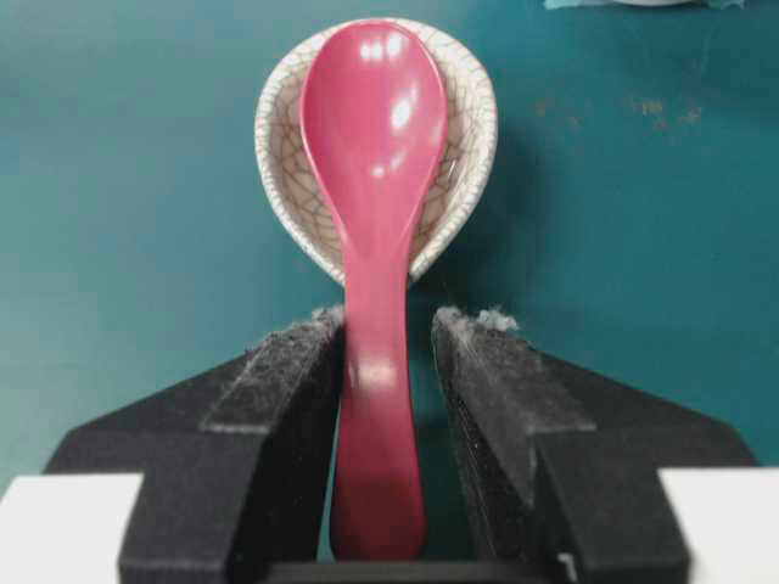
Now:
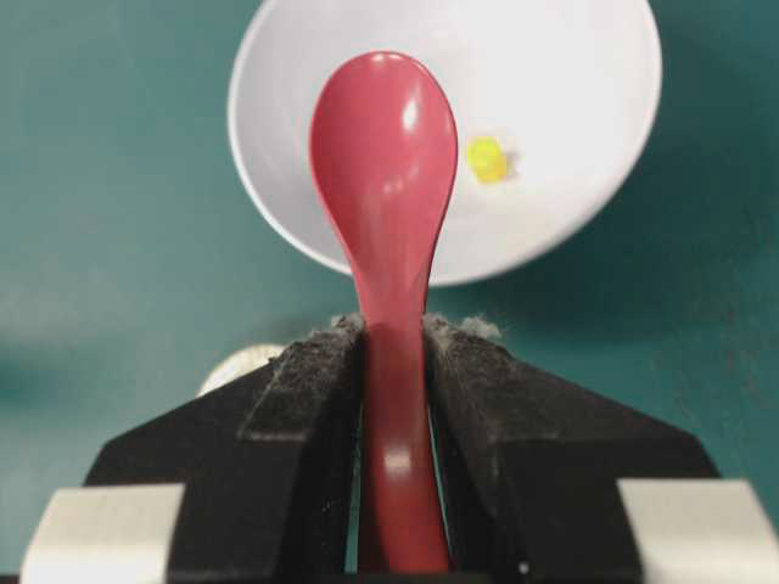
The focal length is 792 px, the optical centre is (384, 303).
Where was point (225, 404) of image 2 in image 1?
on the gripper
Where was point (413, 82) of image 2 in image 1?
moved
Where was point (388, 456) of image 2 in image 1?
moved
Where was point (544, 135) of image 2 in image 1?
out of view
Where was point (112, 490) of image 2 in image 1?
on the gripper
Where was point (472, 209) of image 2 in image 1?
out of view
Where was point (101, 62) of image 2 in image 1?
out of view
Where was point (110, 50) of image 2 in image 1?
out of view
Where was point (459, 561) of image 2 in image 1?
on the gripper
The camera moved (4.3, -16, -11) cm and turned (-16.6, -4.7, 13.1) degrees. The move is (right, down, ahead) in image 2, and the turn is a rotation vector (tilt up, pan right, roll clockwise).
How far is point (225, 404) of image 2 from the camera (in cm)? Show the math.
Match in image 1: it moves with the camera, so can't triangulate
Depth: about 9.7 cm
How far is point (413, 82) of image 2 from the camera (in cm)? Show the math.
Match in image 1: it moved, so can't triangulate
Depth: about 17.2 cm
